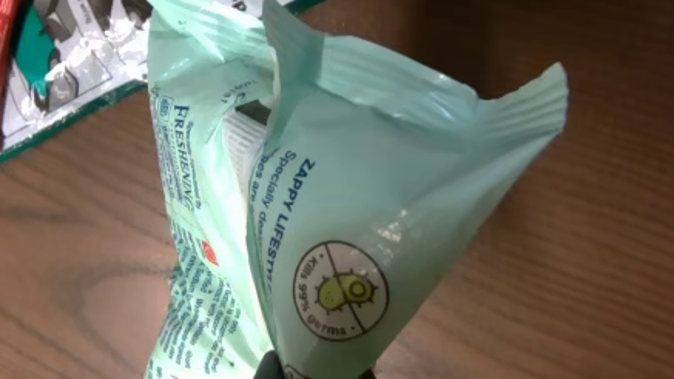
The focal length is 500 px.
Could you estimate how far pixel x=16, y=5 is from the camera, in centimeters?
21.2 centimeters
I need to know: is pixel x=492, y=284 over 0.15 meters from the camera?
Yes
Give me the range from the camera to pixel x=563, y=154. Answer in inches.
8.2 inches
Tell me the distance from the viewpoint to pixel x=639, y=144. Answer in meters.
0.203 meters
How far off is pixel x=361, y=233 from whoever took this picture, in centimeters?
6.7 centimeters
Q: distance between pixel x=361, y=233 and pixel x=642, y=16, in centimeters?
18.6 centimeters
